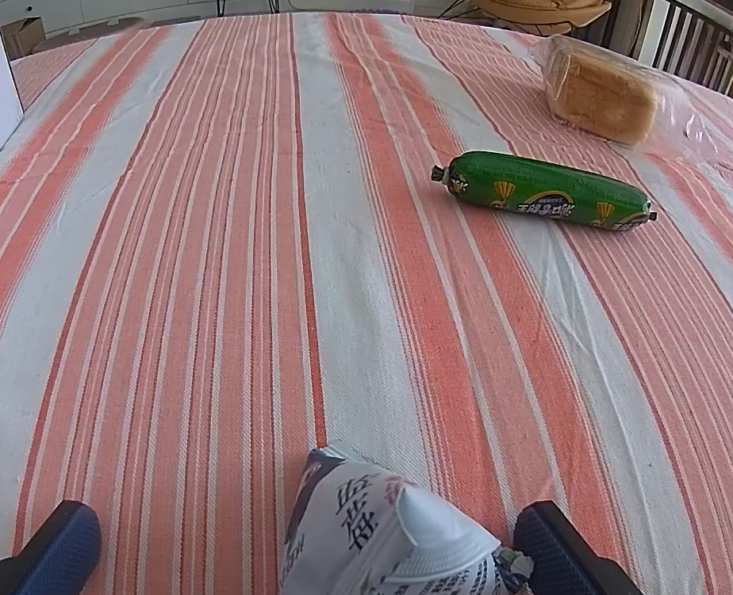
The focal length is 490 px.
A string stretched from the surface at 298,315 to the surface at 540,329 would measure 8.0 centimetres.
The image puts the surface at 441,487 at a depth of 11.6 centimetres.
Between the surface at 552,216 and the surface at 392,248, the distance is 7.5 centimetres.
The camera sees the surface at 392,248 at a depth of 17.7 centimetres.
The estimated depth of the surface at 552,216 from the camera is 19.7 centimetres.
